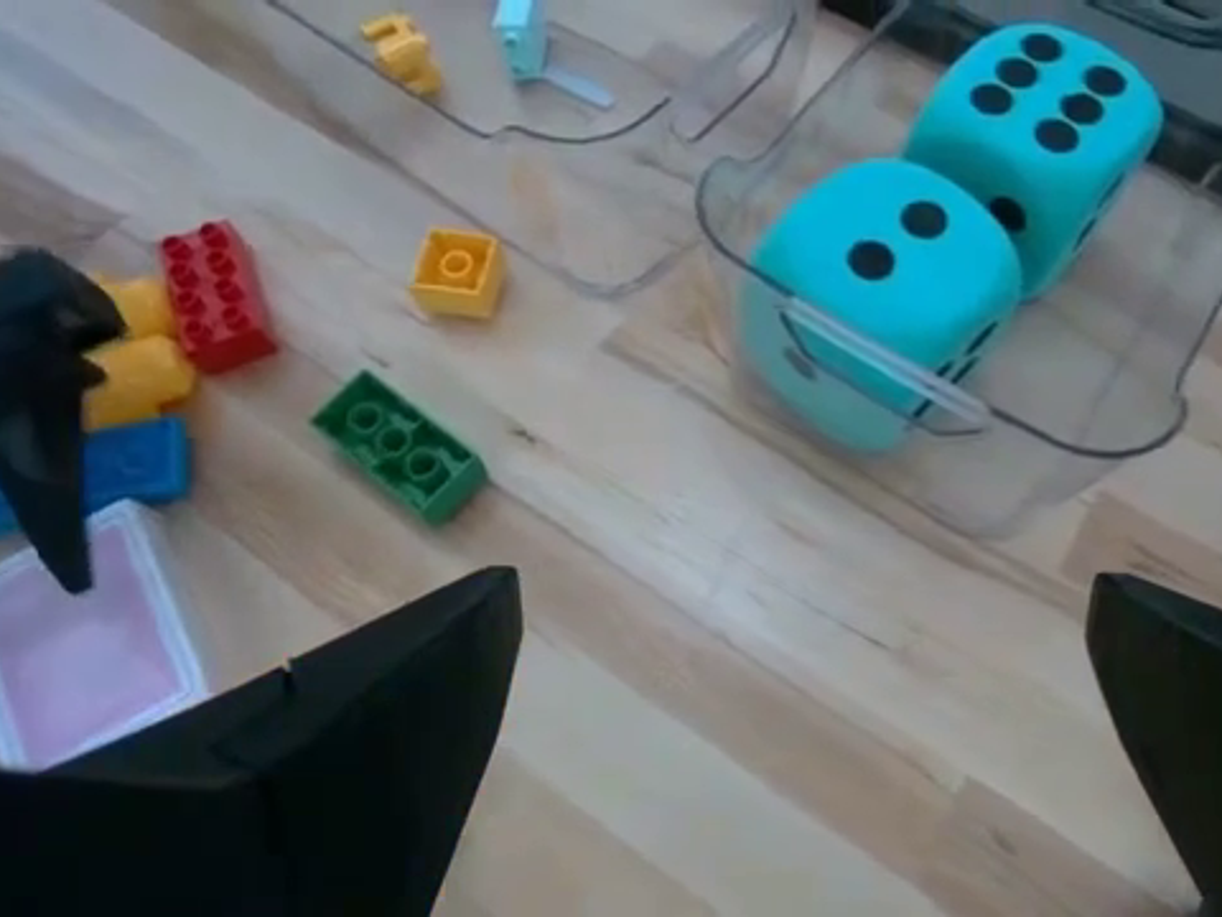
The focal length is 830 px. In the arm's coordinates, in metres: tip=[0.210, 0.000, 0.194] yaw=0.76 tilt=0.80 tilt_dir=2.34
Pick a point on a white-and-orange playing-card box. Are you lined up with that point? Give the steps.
White-and-orange playing-card box: pixel (82, 661)
Spot straight below the gripper: (766, 759)
Offset right in the image ≈ -0.245 m
Offset up in the image ≈ 0.028 m
Image right, in the arm's axes = (cos(yaw), sin(yaw)) = (cos(0.76), sin(0.76)) = (0.725, 0.689)
Image up, in the arm's axes = (-sin(yaw), cos(yaw)) = (-0.689, 0.725)
Move = offset right × image right + offset up × image up = -0.245 × (0.725, 0.689) + 0.028 × (-0.689, 0.725) = (-0.197, -0.149) m
Goal = tip + move = (0.210, 0.000) + (-0.197, -0.149) = (0.013, -0.149) m
Distance to move = √((-0.197)² + (-0.149)²) = 0.247 m
Lined up (within 0.02 m)? 0.247 ≥ 0.02, so no
